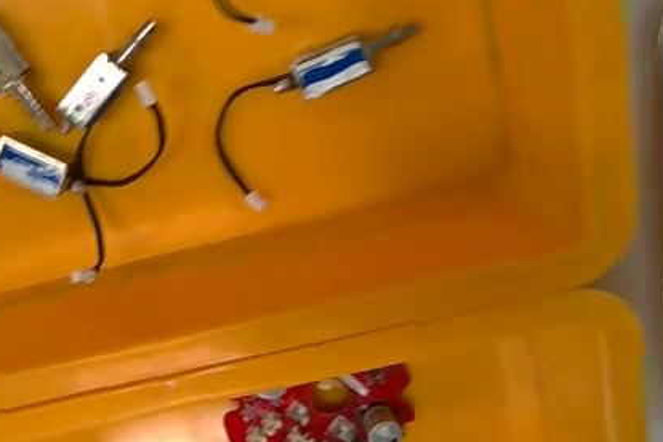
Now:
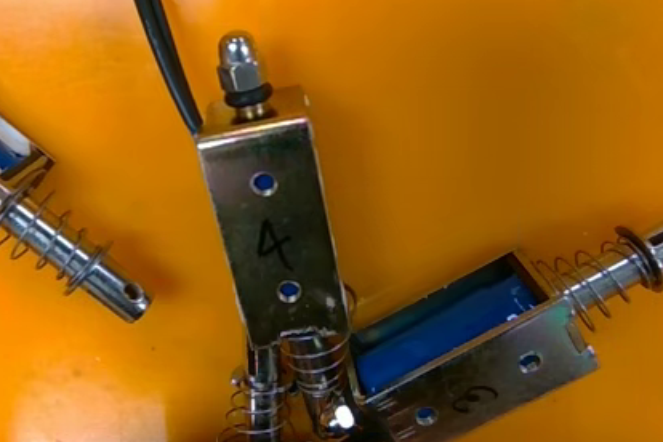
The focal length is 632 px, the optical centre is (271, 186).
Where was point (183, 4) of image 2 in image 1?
out of view
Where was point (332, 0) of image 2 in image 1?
out of view
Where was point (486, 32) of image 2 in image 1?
out of view
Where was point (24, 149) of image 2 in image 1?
out of view
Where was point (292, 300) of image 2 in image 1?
out of view
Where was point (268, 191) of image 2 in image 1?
out of view
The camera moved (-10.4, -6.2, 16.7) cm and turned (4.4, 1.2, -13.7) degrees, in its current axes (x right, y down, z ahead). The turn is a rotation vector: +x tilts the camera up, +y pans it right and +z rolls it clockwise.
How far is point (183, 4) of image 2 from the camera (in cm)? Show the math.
In image 1: out of view, so can't triangulate
Estimated depth ≈ 8.4 cm
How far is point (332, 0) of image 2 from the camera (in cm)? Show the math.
In image 1: out of view, so can't triangulate
Estimated depth ≈ 8.3 cm
